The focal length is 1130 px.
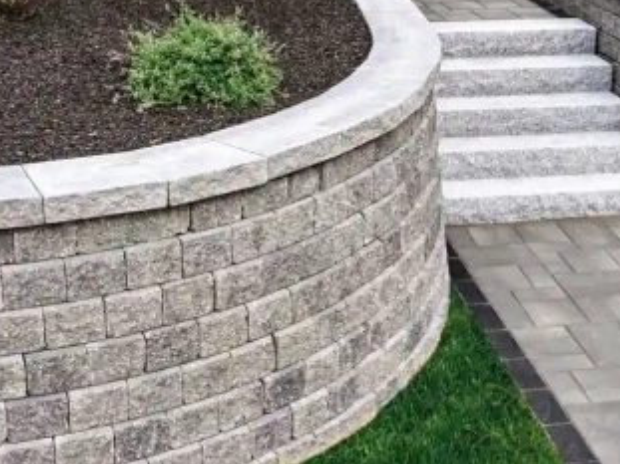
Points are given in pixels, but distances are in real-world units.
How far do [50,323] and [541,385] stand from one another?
245 centimetres

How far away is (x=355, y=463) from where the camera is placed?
4.77m

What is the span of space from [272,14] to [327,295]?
2.93 m

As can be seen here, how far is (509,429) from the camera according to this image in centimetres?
500

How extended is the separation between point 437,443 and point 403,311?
2.29ft

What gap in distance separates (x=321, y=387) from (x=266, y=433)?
1.07 ft

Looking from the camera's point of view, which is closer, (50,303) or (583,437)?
(50,303)

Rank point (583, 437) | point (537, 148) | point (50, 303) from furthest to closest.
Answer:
point (537, 148)
point (583, 437)
point (50, 303)

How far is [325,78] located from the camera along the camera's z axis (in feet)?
19.5

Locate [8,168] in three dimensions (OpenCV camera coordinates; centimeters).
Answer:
(-115, -24, 425)

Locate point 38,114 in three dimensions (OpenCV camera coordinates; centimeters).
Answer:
(-127, -55, 522)

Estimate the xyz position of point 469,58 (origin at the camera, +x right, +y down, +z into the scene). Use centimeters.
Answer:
(114, -124, 800)

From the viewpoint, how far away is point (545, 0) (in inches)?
352

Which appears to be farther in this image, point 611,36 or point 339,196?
point 611,36

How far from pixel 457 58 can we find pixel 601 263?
203 cm

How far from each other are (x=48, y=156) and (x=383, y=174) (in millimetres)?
1471

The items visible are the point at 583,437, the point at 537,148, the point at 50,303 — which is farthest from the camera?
the point at 537,148

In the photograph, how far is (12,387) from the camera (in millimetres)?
4108

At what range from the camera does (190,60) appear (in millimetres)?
5436

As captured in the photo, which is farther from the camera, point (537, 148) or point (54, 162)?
point (537, 148)

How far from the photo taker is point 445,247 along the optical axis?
6.38 m

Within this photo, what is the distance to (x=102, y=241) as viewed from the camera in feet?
13.4

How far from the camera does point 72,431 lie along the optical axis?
4240 mm
